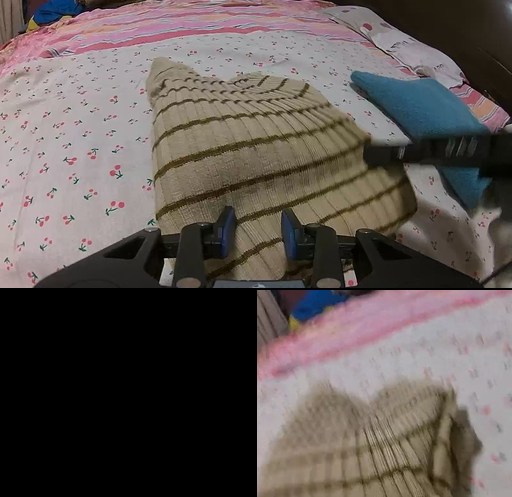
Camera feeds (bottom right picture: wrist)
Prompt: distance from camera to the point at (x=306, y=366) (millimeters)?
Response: 697mm

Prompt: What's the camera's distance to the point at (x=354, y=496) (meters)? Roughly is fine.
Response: 0.17m

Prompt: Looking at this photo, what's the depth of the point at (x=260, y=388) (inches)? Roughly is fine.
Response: 26in

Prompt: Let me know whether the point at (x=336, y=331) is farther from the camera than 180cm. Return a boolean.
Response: false

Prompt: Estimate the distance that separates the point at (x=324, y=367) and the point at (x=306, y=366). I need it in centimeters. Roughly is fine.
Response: 11cm

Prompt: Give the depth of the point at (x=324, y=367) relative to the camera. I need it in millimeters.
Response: 613mm

